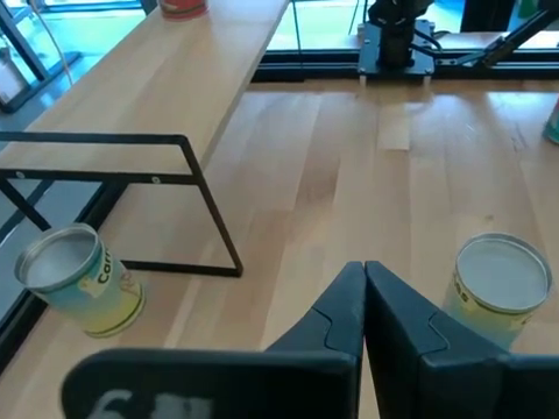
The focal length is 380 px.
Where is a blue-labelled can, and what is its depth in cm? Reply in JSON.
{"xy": [70, 271], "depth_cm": 32.0}
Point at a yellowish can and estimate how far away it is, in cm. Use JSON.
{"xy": [502, 279], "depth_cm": 27.8}
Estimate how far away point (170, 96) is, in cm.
38.2
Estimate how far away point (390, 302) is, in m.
0.078
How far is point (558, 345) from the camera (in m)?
0.333
